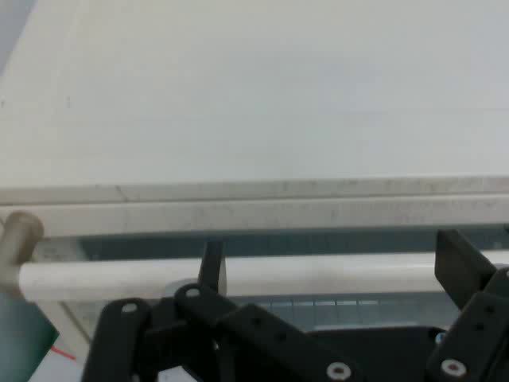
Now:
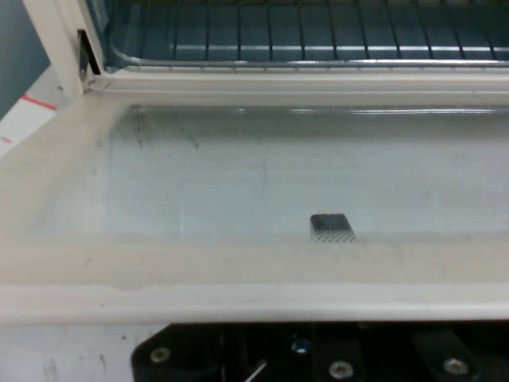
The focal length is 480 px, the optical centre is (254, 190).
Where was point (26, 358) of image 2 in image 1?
out of view
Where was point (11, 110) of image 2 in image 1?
[43, 360]
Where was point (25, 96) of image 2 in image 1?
[53, 348]
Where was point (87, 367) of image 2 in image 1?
out of view
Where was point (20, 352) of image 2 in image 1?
out of view
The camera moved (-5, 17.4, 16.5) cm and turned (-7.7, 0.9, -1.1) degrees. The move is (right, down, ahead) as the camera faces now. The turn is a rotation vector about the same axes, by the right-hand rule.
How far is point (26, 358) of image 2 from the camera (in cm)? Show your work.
Match in image 1: out of view, so can't triangulate
Depth ~ 28.5 cm
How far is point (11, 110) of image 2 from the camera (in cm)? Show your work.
Match in image 1: (43, 360)
Lens distortion: small
With the camera's turn undone = (43, 360) rotated by (7.7, -0.9, 1.1) degrees = (39, 287)
Shift in y = 287 - 110 = 177 px
Pixels from centre = 287 - 190 = 97 px
Depth = (focal length * move down - pixels from centre * move ahead) / shift = (480 * 17.4 - 97 * 16.5) / 177 = (8352 - 1600.5) / 177 = 6751.5 / 177 = 38.1 cm
